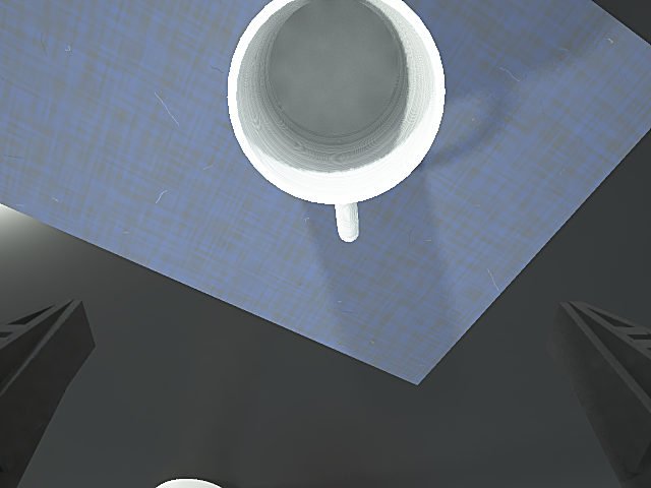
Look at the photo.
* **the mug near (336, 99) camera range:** 0.254 m
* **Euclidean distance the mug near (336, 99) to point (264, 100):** 0.052 m
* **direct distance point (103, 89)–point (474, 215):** 0.243 m
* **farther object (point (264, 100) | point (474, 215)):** point (474, 215)
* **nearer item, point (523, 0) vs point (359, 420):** point (523, 0)
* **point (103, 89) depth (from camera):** 0.257 m
